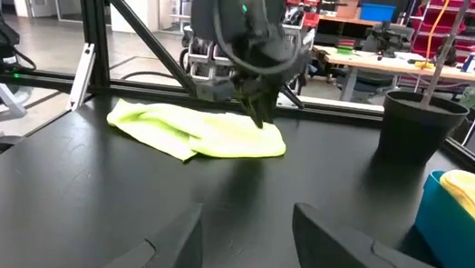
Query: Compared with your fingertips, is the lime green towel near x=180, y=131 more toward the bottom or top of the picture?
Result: top
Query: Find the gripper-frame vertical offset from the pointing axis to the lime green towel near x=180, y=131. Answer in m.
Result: down 0.064 m
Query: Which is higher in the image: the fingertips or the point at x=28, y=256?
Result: the fingertips
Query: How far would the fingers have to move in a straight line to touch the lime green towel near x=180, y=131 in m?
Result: 0.397 m
